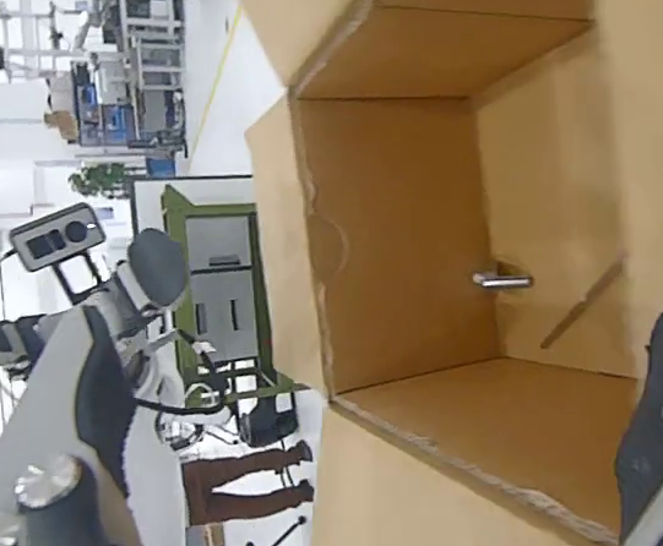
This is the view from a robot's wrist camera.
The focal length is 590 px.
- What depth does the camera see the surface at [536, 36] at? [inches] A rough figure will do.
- It's roughly 14 inches from the lens.
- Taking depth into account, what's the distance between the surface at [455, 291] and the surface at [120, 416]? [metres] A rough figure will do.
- 0.39 metres or so.
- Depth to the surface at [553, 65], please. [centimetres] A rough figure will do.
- The surface at [553, 65] sits about 38 centimetres away.
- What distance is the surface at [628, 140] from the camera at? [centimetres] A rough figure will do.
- Maybe 15 centimetres.
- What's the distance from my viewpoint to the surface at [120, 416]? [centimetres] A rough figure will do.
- Around 10 centimetres.
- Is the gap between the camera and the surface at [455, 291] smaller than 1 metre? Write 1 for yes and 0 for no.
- 1
